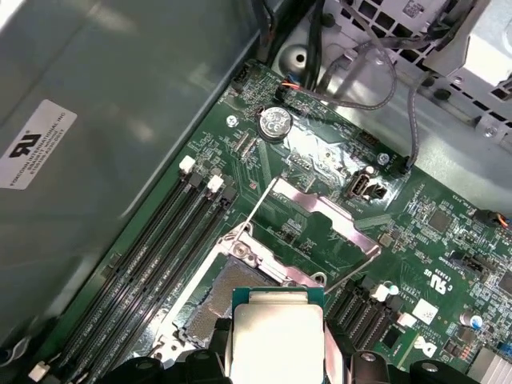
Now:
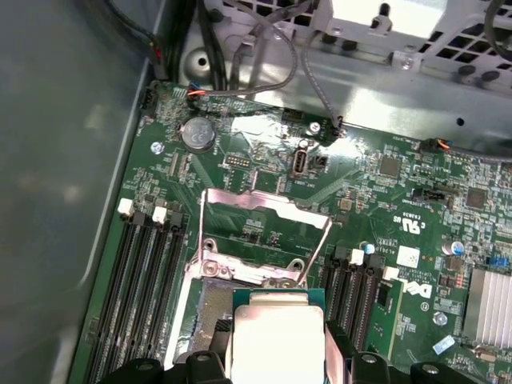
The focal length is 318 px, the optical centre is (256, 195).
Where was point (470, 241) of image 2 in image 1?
[489, 320]
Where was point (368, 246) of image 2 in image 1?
[393, 286]
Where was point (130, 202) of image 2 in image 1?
[193, 161]
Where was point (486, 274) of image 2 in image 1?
[495, 356]
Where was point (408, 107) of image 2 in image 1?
[475, 173]
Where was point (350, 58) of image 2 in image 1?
[437, 106]
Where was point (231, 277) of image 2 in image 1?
[256, 265]
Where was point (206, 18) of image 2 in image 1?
[318, 19]
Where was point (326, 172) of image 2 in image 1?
[377, 203]
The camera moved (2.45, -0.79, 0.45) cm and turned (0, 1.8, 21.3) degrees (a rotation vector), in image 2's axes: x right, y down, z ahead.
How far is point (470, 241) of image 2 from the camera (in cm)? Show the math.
In image 1: (489, 320)
Lens distortion: small
Corrected for the turn = (489, 320) rotated by (0, -1.8, -21.3) degrees = (503, 228)
Disparity in x = 503 - 470 = 33 px
Pixels from centre = 503 - 256 = 247 px
Depth = (focal length · move right - pixels from centre · move ahead) / disparity = (318 · 2.45 - 247 · 0.45) / 33 = (779.1 - 111.15) / 33 = 667.95 / 33 = 20.2 cm
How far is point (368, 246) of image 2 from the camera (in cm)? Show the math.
In image 1: (393, 286)
Lens distortion: small
Corrected for the turn = (393, 286) rotated by (0, -1.8, -21.3) degrees = (405, 231)
Disparity in x = 405 - 368 = 37 px
Pixels from centre = 405 - 256 = 149 px
Depth = (focal length · move right - pixels from centre · move ahead) / disparity = (318 · 2.45 - 149 · 0.45) / 37 = (779.1 - 67.05) / 37 = 712.05 / 37 = 19.2 cm
